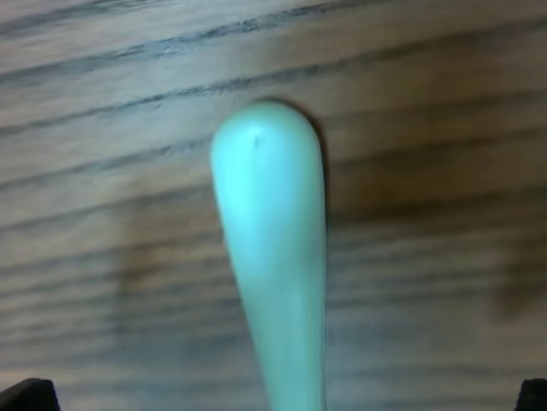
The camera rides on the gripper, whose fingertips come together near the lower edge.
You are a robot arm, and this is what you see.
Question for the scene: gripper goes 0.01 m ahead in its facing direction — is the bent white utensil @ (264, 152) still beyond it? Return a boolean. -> True
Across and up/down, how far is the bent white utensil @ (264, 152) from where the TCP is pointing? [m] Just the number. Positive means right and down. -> [-0.003, -0.045]
